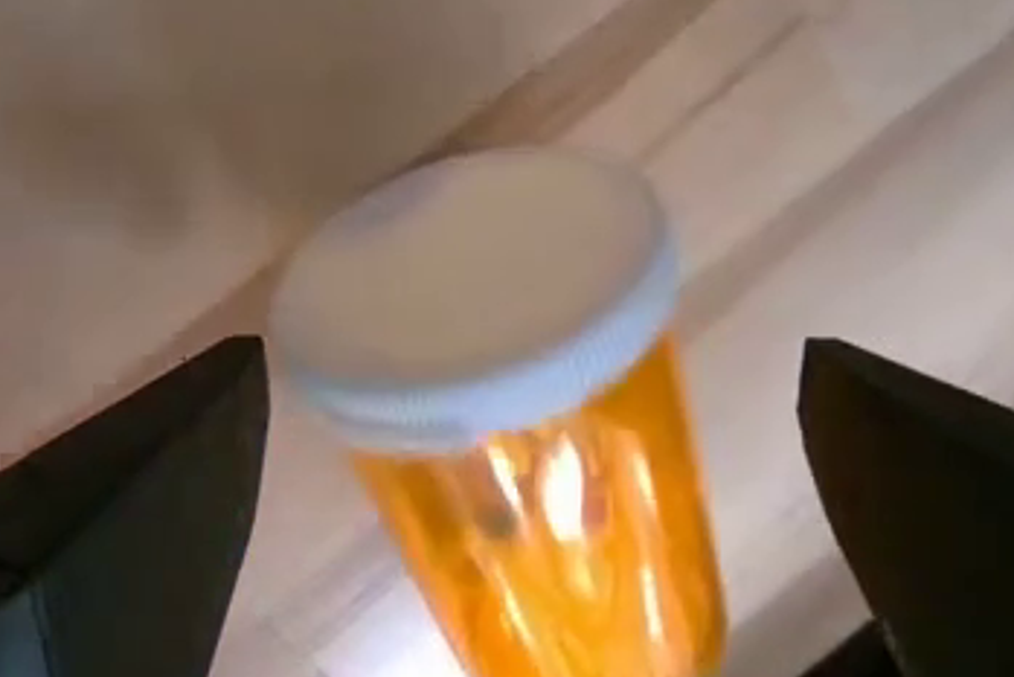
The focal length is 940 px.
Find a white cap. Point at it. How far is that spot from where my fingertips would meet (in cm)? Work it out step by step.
Where the fingertips would meet: at (552, 368), depth ≈ 10.9 cm
White cap: at (477, 294), depth ≈ 9.6 cm
Ahead = object depth - fingertip depth = 9.6 - 10.9 = -1.3 cm
Right of the fingertips ≈ -0.9 cm
Down from the fingertips ≈ -1.0 cm
Total distance = sqrt(ahead^2 + right^2 + down^2) = sqrt((-1.3)^2 + (-0.9)^2 + (-1.0)^2) = 1.9 cm
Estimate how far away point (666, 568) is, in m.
0.11
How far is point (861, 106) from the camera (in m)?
0.14
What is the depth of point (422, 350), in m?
0.09
